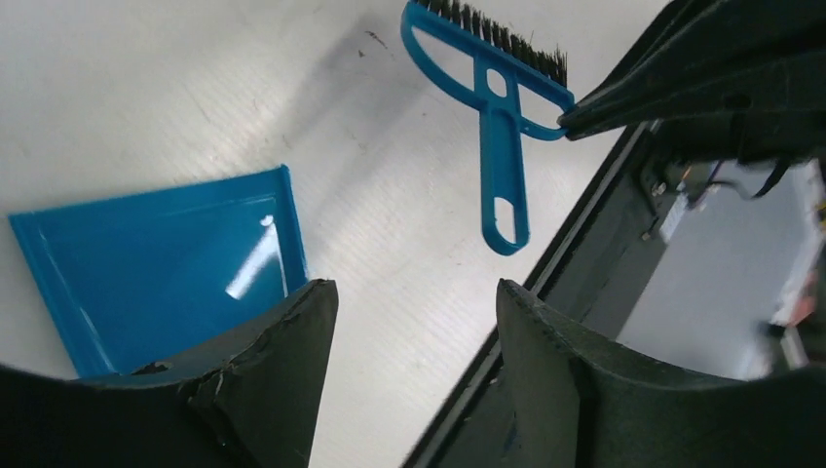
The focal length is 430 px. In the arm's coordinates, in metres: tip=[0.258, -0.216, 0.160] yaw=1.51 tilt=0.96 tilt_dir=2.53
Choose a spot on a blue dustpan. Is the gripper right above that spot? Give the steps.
Blue dustpan: at (166, 262)
Spot straight below the gripper: (284, 249)
Error right in the picture ≈ -0.064 m
Error up in the picture ≈ -0.003 m
Picture right, in the arm's axes = (cos(yaw), sin(yaw)) = (cos(1.51), sin(1.51)) = (0.061, 0.998)
Picture up, in the arm's axes = (-sin(yaw), cos(yaw)) = (-0.998, 0.061)
Move = error right * picture right + error up * picture up = -0.064 * (0.061, 0.998) + (-0.003) * (-0.998, 0.061) = (-0.001, -0.064) m
New position = tip + move = (0.258, -0.216) + (-0.001, -0.064) = (0.257, -0.280) m
Length of the move = sqrt((-0.001)^2 + (-0.064)^2) = 0.064 m
Lined up (within 0.02 m)? 0.064 >= 0.02, so no
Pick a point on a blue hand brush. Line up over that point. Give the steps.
Blue hand brush: at (497, 117)
Spot straight below the gripper: (284, 249)
Error right in the picture ≈ 0.062 m
Error up in the picture ≈ 0.069 m
Picture right, in the arm's axes = (cos(yaw), sin(yaw)) = (cos(1.51), sin(1.51)) = (0.061, 0.998)
Picture up, in the arm's axes = (-sin(yaw), cos(yaw)) = (-0.998, 0.061)
Move = error right * picture right + error up * picture up = 0.062 * (0.061, 0.998) + 0.069 * (-0.998, 0.061) = (-0.065, 0.066) m
New position = tip + move = (0.258, -0.216) + (-0.065, 0.066) = (0.193, -0.150) m
Length of the move = sqrt((-0.065)^2 + 0.066^2) = 0.093 m
Already lined up (within 0.02 m)? 0.093 >= 0.02, so no
